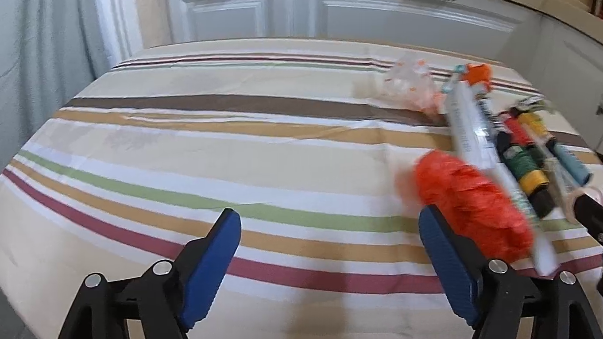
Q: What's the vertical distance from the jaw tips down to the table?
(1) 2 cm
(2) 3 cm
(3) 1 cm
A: (2) 3 cm
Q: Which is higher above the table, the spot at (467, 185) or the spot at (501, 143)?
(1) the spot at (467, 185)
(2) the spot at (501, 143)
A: (1) the spot at (467, 185)
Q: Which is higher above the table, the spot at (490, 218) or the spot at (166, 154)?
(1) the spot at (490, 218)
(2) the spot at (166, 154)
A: (1) the spot at (490, 218)
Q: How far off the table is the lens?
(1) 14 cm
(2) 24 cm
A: (1) 14 cm
